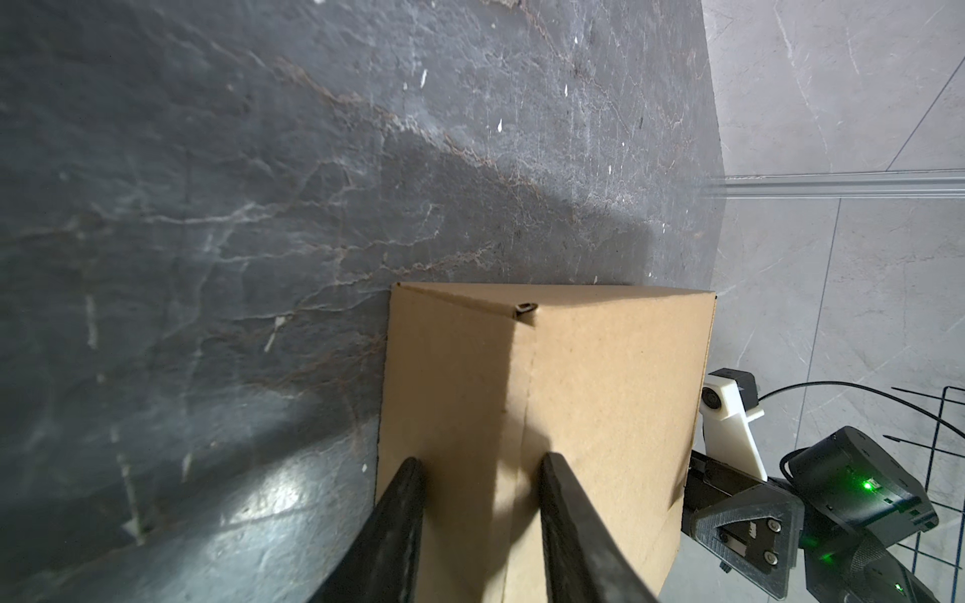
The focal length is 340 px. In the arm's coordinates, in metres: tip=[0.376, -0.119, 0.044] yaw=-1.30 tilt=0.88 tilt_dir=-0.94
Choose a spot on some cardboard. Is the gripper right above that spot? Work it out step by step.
Cardboard: pixel (601, 391)
Going straight down, the gripper lands at: (482, 479)
Offset right in the image ~ 0.041 m
Offset up in the image ~ 0.014 m
Image right, in the arm's axes = (cos(yaw), sin(yaw)) = (cos(-1.30), sin(-1.30)) = (0.267, -0.964)
Image up, in the arm's axes = (-sin(yaw), cos(yaw)) = (0.964, 0.267)
Move = offset right * image right + offset up * image up = 0.041 * (0.267, -0.964) + 0.014 * (0.964, 0.267) = (0.024, -0.036) m
Goal = tip + move = (0.376, -0.119) + (0.024, -0.036) = (0.400, -0.155) m
Length of the move = sqrt(0.024**2 + (-0.036)**2) = 0.043 m
Lined up (within 0.02 m)? 0.043 >= 0.02, so no
